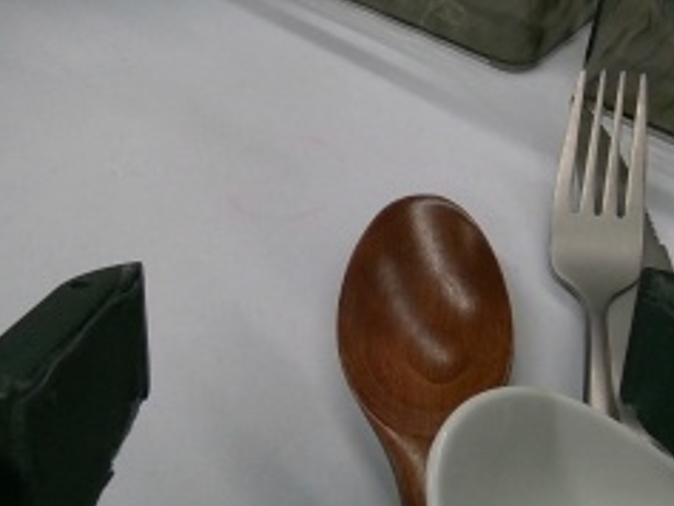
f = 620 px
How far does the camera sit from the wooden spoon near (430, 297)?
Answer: 5.7 inches
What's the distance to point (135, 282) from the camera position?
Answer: 3.3 inches
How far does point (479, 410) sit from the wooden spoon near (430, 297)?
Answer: 1.7 inches
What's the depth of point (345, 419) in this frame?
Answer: 5.6 inches
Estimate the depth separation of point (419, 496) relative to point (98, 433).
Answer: 1.8 inches
